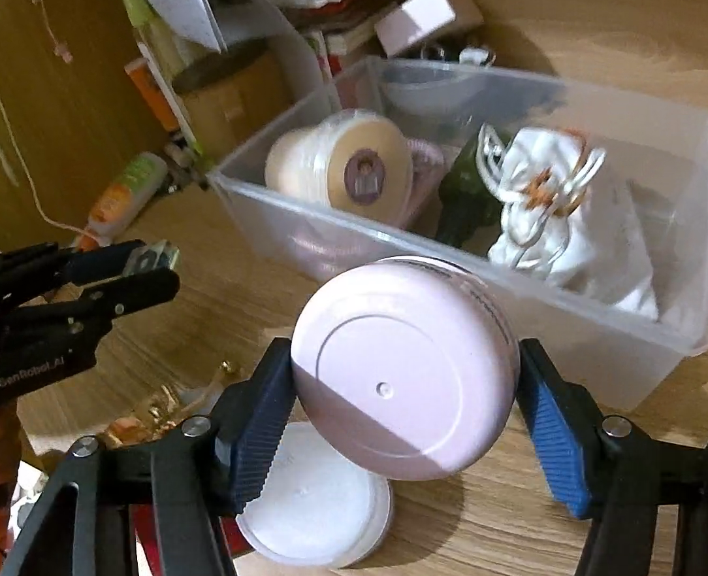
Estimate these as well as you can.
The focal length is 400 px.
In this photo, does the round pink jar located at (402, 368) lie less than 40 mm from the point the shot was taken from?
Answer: no
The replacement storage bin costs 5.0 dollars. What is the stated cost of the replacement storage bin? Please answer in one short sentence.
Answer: The replacement storage bin costs 5.0 dollars.
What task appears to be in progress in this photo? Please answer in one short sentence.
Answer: A gripper appears to be moving a round container near a storage bin.
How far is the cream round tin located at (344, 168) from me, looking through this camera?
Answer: 190 mm
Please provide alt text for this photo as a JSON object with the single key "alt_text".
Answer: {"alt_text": "A black gripper holds a round, pale pink container in front of a clear plastic bin on a wooden surface."}
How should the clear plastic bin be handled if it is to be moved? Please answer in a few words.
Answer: Keep it level to avoid spilling.
